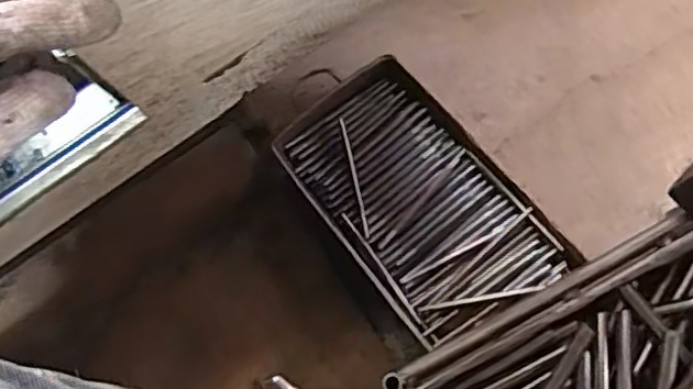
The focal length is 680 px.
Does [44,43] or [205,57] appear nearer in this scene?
[44,43]

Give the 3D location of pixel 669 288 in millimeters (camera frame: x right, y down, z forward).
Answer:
(318, 93, 666)

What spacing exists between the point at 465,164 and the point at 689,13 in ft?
2.139

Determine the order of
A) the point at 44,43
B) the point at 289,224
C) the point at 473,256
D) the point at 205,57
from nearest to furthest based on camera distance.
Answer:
the point at 44,43 → the point at 205,57 → the point at 473,256 → the point at 289,224

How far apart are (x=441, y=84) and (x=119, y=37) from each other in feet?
3.423

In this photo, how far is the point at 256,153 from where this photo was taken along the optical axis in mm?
1378

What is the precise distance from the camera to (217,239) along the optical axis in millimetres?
1383

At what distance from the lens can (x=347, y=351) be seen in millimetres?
1329

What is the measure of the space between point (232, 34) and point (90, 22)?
35.9cm

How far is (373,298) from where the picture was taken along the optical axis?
1.320m

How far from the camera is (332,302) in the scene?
4.394 feet

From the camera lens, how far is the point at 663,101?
144.8 centimetres

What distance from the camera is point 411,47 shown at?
1.557 metres

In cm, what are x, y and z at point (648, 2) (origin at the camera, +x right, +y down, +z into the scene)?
(68.0, -43.2, 152.4)

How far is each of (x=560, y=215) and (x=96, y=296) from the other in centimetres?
95.1

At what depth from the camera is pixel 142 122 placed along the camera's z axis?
687 millimetres

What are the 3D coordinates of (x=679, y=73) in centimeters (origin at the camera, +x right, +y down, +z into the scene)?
(72.0, -26.3, 146.4)

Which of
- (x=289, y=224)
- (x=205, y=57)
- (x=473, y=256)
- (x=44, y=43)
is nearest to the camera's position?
(x=44, y=43)

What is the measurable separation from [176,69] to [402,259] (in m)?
0.728

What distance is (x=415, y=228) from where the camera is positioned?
1294mm

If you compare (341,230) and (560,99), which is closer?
(341,230)

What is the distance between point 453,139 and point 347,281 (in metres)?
0.351
